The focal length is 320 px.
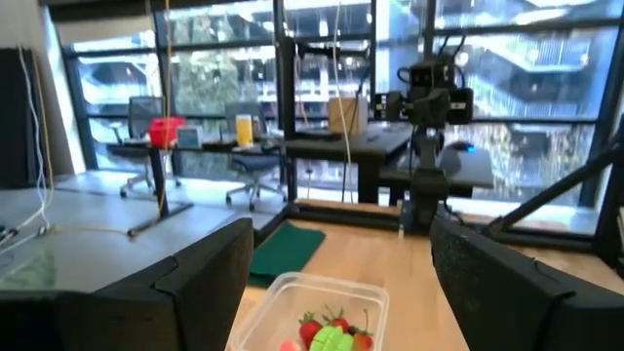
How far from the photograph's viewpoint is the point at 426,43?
2.935m

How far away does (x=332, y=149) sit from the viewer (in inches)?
44.28

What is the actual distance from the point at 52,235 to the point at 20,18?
2363 millimetres

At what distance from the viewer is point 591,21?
2.643m

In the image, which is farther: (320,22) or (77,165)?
(77,165)

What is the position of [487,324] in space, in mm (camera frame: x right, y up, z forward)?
(42, -35, 75)

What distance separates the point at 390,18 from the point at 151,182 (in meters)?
2.893

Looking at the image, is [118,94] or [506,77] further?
[118,94]

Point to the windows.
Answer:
(224, 78)

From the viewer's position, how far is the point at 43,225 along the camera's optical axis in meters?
2.564

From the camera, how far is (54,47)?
331.0 cm

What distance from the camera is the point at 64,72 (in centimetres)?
341.6

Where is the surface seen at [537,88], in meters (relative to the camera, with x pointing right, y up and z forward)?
(2.030, 0.823, 2.844)

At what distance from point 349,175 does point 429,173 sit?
0.450 metres

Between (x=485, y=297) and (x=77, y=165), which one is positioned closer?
(x=485, y=297)

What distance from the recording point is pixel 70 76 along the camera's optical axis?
347.5 centimetres

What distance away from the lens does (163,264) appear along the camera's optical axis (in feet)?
0.236

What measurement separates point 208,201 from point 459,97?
2906 millimetres
